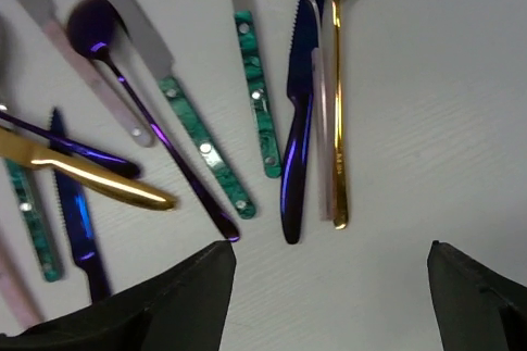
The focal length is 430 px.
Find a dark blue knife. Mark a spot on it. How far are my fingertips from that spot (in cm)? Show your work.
Where the fingertips would meet: pixel (328, 251), depth ≈ 14.9 cm
Dark blue knife: pixel (300, 84), depth ≈ 29.2 cm
Ahead = object depth - fingertip depth = 29.2 - 14.9 = 14.3 cm
Right of the fingertips ≈ -1.9 cm
Down from the fingertips ≈ -9.4 cm
Straight-line distance = sqrt(ahead^2 + right^2 + down^2) = sqrt(14.3^2 + (-1.9)^2 + (-9.4)^2) = 17.2 cm
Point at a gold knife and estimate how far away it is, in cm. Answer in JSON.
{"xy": [12, 147], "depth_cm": 29.9}
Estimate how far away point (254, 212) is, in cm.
29.5
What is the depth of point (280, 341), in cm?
30.1
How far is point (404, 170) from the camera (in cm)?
29.1
